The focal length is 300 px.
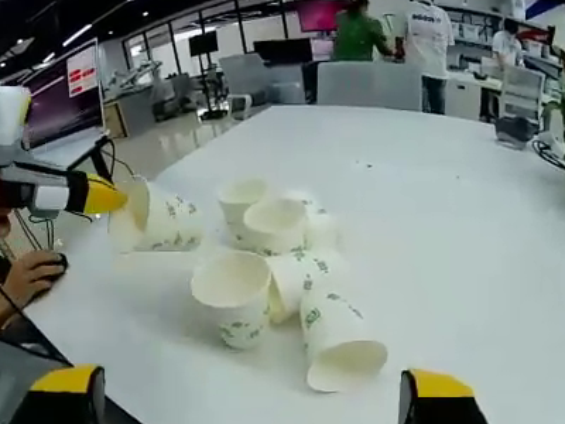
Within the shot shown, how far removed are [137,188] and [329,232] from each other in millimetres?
234

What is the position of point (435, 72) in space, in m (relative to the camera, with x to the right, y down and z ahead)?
(1.085, -0.964, 1.705)

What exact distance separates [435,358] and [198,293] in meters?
0.242

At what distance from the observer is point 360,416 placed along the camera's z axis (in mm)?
208

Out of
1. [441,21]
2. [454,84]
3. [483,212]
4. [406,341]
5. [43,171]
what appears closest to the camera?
[43,171]

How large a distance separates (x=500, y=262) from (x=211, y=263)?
15.41 inches

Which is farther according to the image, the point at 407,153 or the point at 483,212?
the point at 407,153

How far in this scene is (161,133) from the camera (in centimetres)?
376.4

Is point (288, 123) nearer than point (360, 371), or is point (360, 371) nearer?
point (360, 371)

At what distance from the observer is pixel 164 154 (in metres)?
2.909

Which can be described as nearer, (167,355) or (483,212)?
(167,355)

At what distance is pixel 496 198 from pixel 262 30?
485.0cm

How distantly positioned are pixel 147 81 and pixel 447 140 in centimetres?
492.9

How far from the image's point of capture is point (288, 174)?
0.627 m

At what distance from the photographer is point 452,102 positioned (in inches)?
85.63

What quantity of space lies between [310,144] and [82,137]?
1.905ft

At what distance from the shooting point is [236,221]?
397mm

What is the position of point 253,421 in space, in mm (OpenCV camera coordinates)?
(-21, 184, 213)

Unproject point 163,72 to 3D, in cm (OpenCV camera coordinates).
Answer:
(-212.1, -259.7, 471.4)

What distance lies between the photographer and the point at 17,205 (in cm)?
17.2

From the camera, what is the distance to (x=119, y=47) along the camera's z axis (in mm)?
4526

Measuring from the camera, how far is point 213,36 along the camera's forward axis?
3.184 m

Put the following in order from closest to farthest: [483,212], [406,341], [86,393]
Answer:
1. [86,393]
2. [406,341]
3. [483,212]
